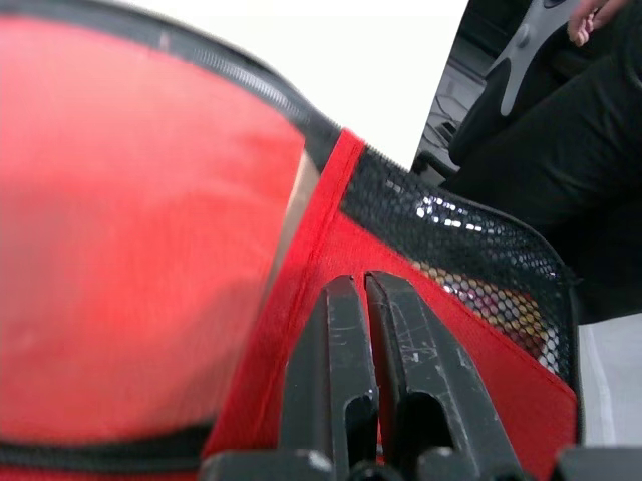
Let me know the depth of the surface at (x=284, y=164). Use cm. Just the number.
14.3
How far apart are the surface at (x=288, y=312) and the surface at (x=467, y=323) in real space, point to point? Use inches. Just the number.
2.8
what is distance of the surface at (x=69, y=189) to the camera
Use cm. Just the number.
12.6
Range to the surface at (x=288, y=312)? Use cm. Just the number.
11.4
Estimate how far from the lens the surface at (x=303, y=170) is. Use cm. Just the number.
14.5
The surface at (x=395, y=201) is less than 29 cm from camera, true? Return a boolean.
true
